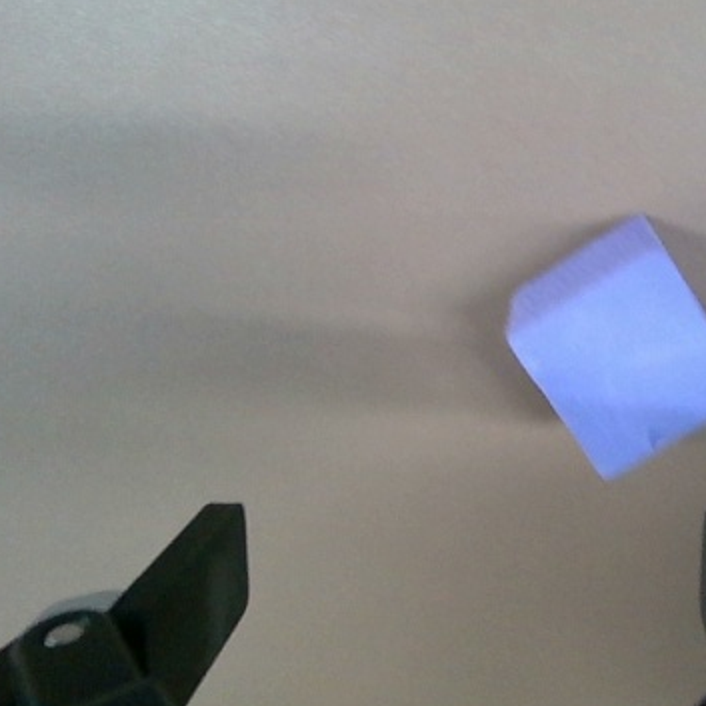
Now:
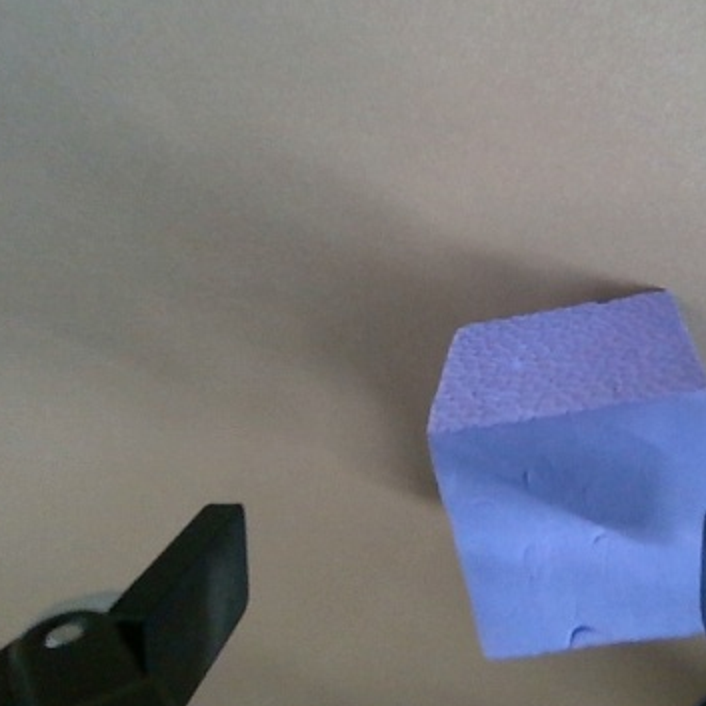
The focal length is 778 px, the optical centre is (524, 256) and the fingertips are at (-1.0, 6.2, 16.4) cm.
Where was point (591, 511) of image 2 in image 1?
[626, 350]
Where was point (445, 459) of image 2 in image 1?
[526, 356]
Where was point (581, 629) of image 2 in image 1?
[654, 435]
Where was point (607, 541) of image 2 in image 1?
[644, 365]
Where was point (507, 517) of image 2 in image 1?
[577, 374]
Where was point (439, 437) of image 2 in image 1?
[519, 346]
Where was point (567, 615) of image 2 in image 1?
[641, 427]
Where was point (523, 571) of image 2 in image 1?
[602, 409]
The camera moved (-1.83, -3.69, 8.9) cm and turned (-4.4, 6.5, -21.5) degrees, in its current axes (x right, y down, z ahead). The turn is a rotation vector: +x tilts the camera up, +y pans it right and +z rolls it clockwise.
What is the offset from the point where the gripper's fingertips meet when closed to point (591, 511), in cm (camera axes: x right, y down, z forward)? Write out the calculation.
Same point in image 1: (626, 350)
Lens distortion: small
Without the rotation = (626, 350) rotated by (4.4, -6.5, 21.5) degrees = (509, 305)
Shift in y = 305 − 511 = -206 px
Pixels from centre = 305 − 256 = 49 px
Depth = (focal length × move down − pixels from centre × move ahead) ÷ shift = (778 × (-3.69) − 49 × 8.9) ÷ (-206) = (-2870.82 − 436.1) ÷ (-206) = -3306.92 ÷ (-206) = 16.1 cm
Right of the camera = (x − centre x) × depth ÷ focal length = (591 − 524) × 16.1 ÷ 778 = 1.4 cm
Down from the camera = (y − centre y) × depth ÷ focal length = (511 − 256) × 16.1 ÷ 778 = 5.3 cm
Offset = (right, down, depth) − fingertips = (1.4, 5.3, 16.1) − (-1.0, 6.2, 16.4) = (2.4, -0.9, -0.3) cm
Would the fingertips close on that exact spot? maybe
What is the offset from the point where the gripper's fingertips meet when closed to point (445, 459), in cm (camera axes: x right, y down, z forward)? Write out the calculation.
Same point in image 1: (526, 356)
Lens distortion: small
Without the rotation = (526, 356) rotated by (4.4, -6.5, 21.5) degrees = (414, 275)
Shift in y = 275 − 459 = -184 px
Pixels from centre = 275 − 256 = 19 px
Depth = (focal length × move down − pixels from centre × move ahead) ÷ shift = (778 × (-3.69) − 19 × 8.9) ÷ (-184) = (-2870.82 − 169.1) ÷ (-184) = -3039.92 ÷ (-184) = 16.5 cm
Right of the camera = (x − centre x) × depth ÷ focal length = (445 − 524) × 16.5 ÷ 778 = -1.7 cm
Down from the camera = (y − centre y) × depth ÷ focal length = (459 − 256) × 16.5 ÷ 778 = 4.3 cm
Offset = (right, down, depth) − fingertips = (-1.7, 4.3, 16.5) − (-1.0, 6.2, 16.4) = (-0.7, -1.9, 0.1) cm
Would the fingertips close on that exact spot? no
